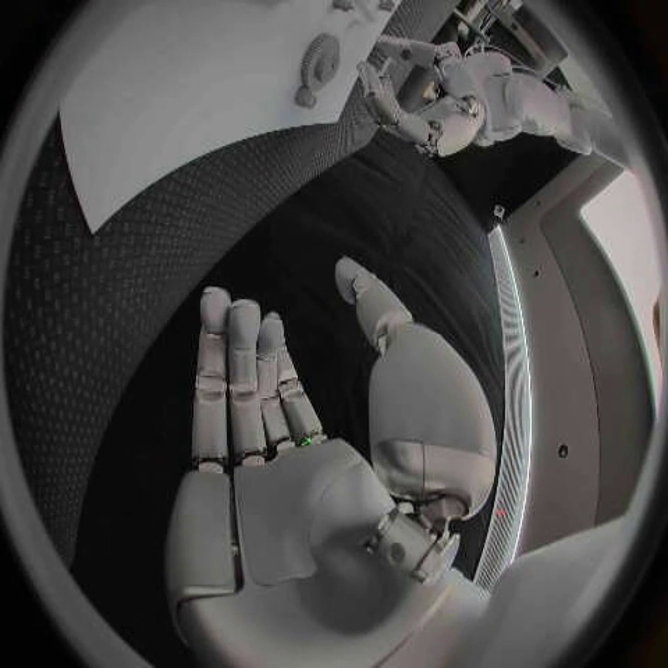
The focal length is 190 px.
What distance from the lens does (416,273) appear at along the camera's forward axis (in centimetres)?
103.5

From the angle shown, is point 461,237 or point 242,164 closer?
point 242,164

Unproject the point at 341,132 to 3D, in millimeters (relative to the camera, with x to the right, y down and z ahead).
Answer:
(28, -361, 329)

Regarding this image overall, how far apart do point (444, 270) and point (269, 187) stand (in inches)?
52.63

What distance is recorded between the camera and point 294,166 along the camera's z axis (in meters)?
0.272

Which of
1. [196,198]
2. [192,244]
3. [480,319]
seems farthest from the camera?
[480,319]

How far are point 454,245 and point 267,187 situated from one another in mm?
1717

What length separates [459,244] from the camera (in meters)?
1.453

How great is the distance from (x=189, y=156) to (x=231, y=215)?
0.111 meters

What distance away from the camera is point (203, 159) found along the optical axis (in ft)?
0.384

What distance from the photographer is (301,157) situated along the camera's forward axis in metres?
0.272

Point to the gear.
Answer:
(322, 63)

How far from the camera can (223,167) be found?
5.72 inches

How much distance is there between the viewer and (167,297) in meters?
0.172

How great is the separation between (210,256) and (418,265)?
1137 millimetres

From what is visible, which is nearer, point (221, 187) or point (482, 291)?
point (221, 187)

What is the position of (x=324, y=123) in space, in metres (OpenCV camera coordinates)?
(-0.008, -0.291, 0.246)

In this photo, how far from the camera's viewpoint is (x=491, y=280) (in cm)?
166.2
